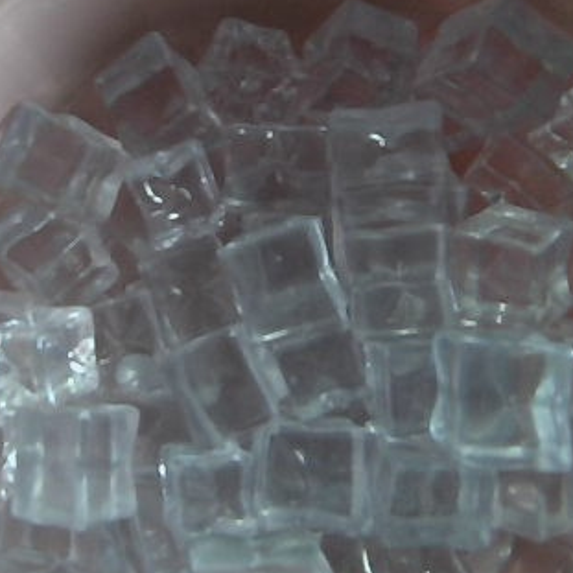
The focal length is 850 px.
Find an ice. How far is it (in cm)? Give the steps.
Position in the image: (505, 384)
Edge pixels: (437, 399), (570, 402)
Size in pixels = √((570 - 437)² + (402 - 399)²) = 133 px
Actual size ≈ 2.6 cm
Distance from the camera = focal length × actual size / size in pixels = 850 × 2.6 / 133 = 16.6 cm
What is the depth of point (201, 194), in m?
0.194
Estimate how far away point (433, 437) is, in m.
0.178
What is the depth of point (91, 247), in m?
0.197
